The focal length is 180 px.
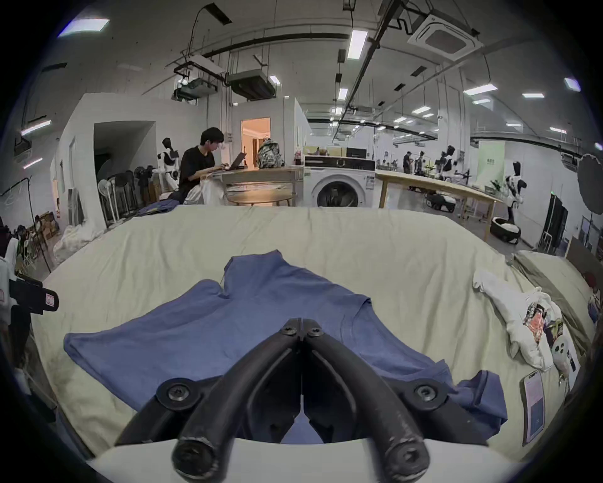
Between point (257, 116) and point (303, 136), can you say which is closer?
point (257, 116)

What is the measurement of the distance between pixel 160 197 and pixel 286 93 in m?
7.100

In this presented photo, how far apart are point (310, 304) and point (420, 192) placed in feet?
21.584

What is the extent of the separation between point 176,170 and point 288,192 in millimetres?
2983

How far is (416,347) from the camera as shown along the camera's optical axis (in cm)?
21.9

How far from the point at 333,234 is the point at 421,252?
297 mm

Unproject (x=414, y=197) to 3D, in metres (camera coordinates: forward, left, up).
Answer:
(4.616, -3.437, 1.330)

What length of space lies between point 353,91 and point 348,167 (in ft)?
21.273

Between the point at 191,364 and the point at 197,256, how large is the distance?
330 millimetres

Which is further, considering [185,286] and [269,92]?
[269,92]

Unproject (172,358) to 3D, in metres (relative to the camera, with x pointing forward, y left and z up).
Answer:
(0.194, 0.206, -0.186)

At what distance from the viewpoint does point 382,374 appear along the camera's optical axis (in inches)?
7.35

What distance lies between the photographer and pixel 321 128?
7016 mm

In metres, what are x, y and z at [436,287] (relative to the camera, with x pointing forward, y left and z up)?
(0.335, -0.318, -0.108)

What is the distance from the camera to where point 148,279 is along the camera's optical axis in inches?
13.74

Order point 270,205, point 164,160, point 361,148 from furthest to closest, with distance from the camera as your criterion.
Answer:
point 361,148 > point 164,160 > point 270,205

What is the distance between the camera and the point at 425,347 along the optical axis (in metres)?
0.214

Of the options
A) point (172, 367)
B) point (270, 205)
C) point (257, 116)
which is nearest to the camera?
point (172, 367)

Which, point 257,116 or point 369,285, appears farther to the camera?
point 257,116

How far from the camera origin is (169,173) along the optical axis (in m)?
2.907

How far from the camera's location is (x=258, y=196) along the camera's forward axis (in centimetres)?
177.9

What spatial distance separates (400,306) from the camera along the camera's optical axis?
30.4cm

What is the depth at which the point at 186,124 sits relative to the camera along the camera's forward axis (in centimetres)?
406.4
